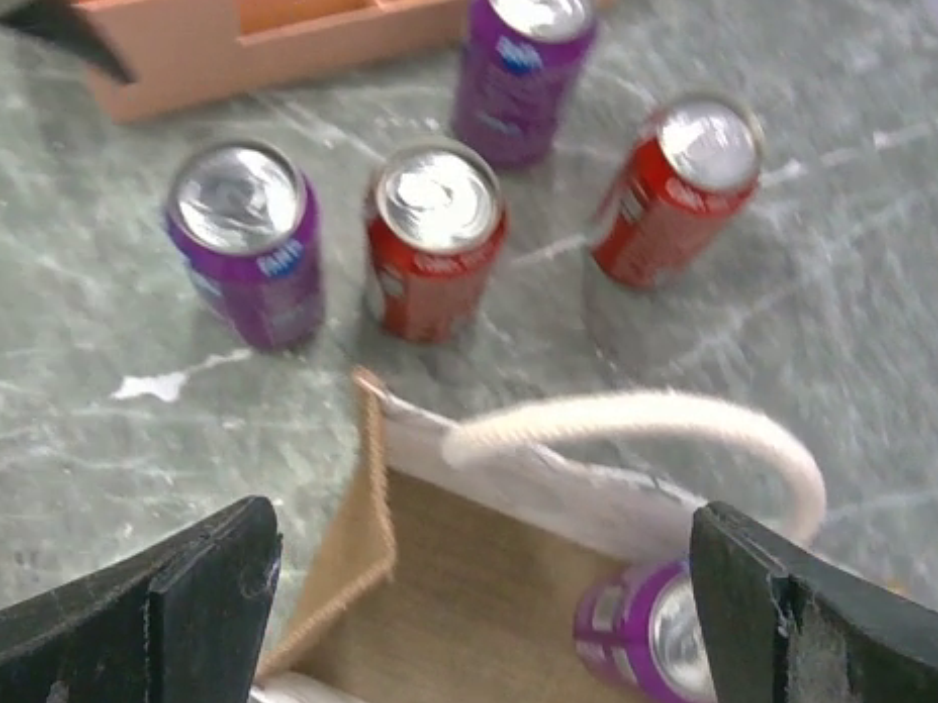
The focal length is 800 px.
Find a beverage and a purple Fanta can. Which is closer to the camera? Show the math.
Beverage: at (690, 172), depth ≈ 37.2 cm
Purple Fanta can: at (635, 631), depth ≈ 32.4 cm
Compare the depths: 32.4 < 37.2
Closer to the camera: purple Fanta can
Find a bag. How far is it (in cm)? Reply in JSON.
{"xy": [425, 661], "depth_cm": 40.8}
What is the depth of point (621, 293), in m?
0.478
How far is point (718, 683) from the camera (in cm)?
13.1
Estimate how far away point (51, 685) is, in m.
0.071
